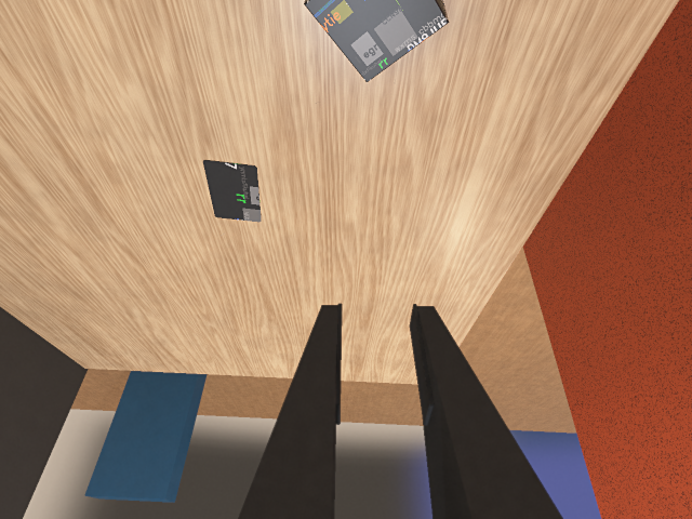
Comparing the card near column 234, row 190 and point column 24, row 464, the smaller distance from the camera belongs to the card near column 234, row 190.
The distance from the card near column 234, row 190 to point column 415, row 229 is eight inches.
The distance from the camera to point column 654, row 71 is twenty-seven inches.
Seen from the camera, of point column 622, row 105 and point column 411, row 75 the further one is point column 622, row 105.
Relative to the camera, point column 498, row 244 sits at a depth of nineteen inches.
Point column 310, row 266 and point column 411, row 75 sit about eleven inches from each other.
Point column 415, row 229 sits eighteen inches from the camera.
